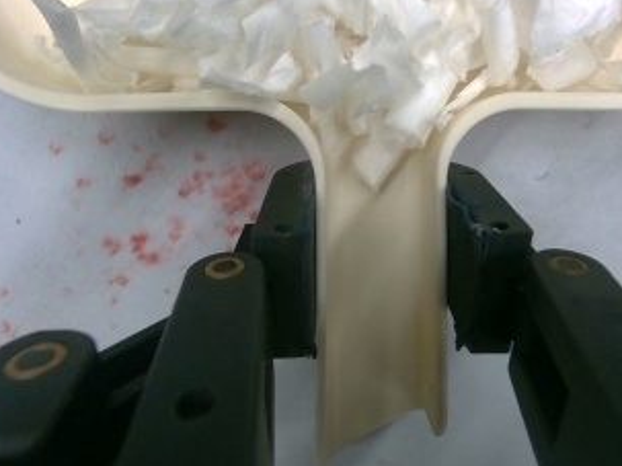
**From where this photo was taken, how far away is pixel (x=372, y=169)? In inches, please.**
3.8

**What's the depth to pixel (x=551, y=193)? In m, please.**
0.104

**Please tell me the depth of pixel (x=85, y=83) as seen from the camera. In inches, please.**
3.8

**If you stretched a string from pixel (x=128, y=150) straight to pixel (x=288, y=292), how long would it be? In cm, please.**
5.8

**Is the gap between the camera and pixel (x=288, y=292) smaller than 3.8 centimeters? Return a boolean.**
False

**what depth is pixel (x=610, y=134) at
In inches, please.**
4.0

